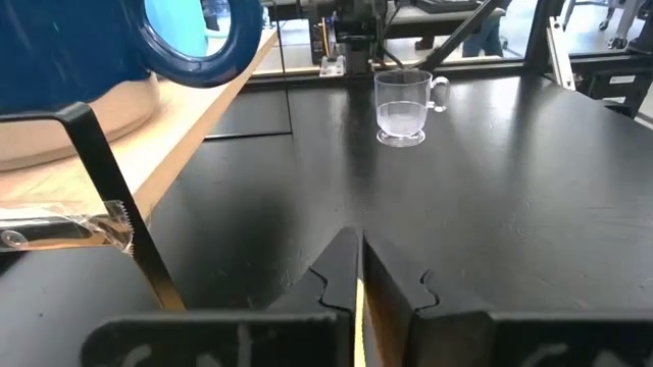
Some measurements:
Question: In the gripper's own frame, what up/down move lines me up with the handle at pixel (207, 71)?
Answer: Move 5.3 cm up.

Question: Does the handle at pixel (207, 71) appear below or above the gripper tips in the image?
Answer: In the image, the handle at pixel (207, 71) is above the gripper tips.

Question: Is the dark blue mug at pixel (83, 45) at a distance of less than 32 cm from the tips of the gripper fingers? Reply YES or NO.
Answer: YES

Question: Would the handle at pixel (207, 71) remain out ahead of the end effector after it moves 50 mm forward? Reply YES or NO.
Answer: YES

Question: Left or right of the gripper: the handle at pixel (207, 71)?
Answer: That's left.

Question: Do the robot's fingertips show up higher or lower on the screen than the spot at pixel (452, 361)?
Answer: In the image, the robot's fingertips appear higher than the spot at pixel (452, 361).

